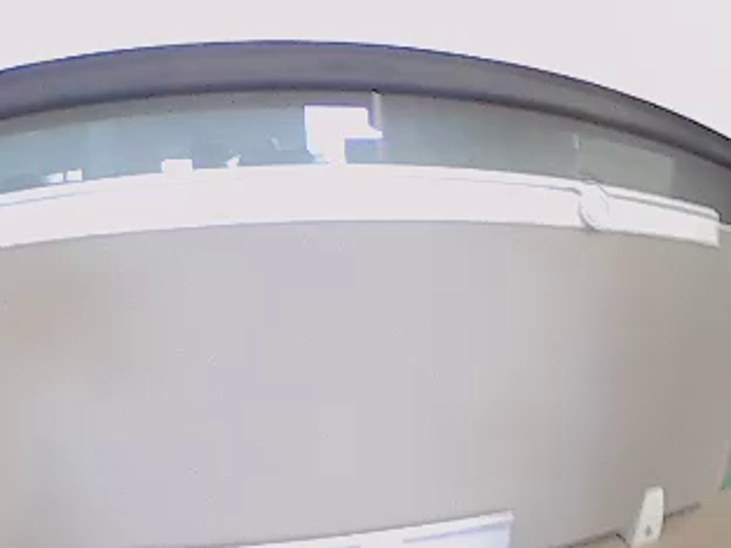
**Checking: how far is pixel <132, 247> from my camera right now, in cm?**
40.8

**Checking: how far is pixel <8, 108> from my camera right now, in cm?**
36.4

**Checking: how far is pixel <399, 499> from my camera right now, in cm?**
48.9

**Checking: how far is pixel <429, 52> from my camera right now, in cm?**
43.7

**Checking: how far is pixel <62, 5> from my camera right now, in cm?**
36.8

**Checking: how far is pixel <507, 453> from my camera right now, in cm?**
50.6

